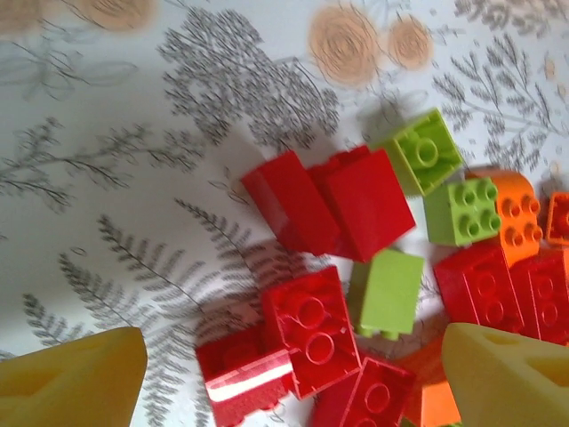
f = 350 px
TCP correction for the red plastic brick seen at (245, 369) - Left 0.017 m, then down 0.034 m
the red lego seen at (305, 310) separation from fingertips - 0.052 m
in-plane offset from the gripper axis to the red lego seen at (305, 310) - Right 0.005 m, then down 0.028 m
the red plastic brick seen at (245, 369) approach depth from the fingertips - 0.019 m
